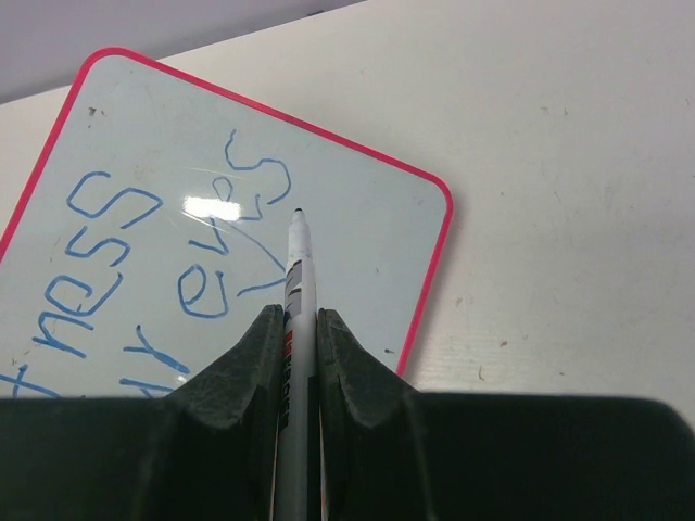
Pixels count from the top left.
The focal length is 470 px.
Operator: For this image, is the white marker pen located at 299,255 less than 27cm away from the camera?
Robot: Yep.
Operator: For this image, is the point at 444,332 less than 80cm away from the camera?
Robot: Yep.
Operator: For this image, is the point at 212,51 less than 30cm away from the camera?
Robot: Nope.
